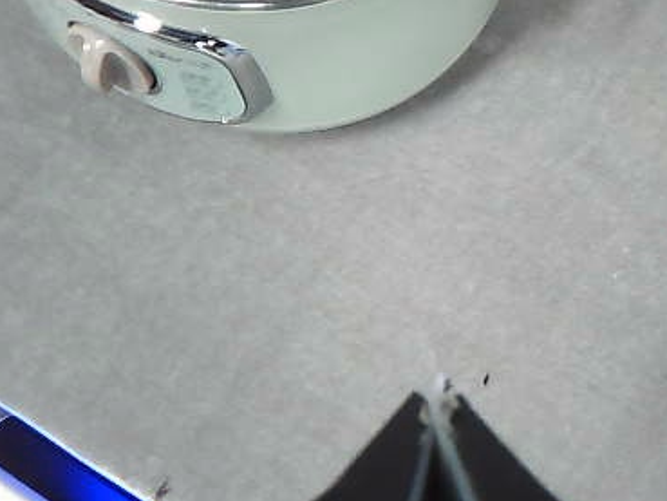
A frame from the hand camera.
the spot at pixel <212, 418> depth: 0.409m
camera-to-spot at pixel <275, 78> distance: 0.356m
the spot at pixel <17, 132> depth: 0.453m
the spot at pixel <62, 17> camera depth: 0.360m
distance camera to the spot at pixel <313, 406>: 0.407m
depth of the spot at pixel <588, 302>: 0.409m
